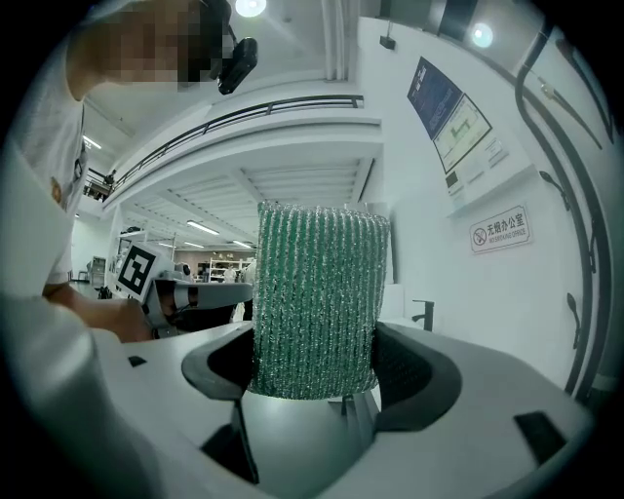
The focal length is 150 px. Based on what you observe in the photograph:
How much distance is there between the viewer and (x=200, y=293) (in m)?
0.142

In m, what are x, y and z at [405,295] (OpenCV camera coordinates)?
(0.655, 0.330, 0.931)

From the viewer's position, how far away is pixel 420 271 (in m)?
0.774

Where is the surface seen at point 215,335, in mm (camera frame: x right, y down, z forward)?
(-57, 51, 70)

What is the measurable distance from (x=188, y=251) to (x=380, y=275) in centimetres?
805.8

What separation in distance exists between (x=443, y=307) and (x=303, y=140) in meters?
1.763

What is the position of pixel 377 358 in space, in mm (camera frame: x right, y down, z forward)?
(45, 76, 85)

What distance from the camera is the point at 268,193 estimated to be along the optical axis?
2712mm

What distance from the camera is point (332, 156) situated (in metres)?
1.492

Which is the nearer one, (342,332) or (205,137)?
(342,332)

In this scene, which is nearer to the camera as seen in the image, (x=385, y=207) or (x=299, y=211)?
(x=299, y=211)

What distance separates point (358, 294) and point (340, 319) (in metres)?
0.020

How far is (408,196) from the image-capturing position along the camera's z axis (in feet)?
3.017

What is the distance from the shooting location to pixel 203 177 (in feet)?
5.634

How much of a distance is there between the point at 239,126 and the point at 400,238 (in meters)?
2.103

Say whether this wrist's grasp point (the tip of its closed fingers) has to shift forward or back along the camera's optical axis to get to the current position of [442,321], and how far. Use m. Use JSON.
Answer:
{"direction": "forward", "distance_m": 0.430}

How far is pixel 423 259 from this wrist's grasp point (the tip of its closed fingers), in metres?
0.921

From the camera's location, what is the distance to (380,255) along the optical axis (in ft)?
0.317

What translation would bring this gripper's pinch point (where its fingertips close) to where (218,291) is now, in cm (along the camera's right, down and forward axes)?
(-10.6, -0.3, 4.8)

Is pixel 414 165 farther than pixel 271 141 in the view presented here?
No

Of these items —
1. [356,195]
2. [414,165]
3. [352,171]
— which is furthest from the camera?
[356,195]

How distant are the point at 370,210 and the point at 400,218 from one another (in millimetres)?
247

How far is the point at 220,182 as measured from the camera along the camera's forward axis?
2179 millimetres

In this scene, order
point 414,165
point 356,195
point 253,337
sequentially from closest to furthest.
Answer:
point 253,337 < point 414,165 < point 356,195

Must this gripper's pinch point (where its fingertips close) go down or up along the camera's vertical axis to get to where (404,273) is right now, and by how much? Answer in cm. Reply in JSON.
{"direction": "down", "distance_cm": 12.1}

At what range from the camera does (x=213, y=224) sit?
11.593 feet

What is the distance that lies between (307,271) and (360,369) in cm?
8.3
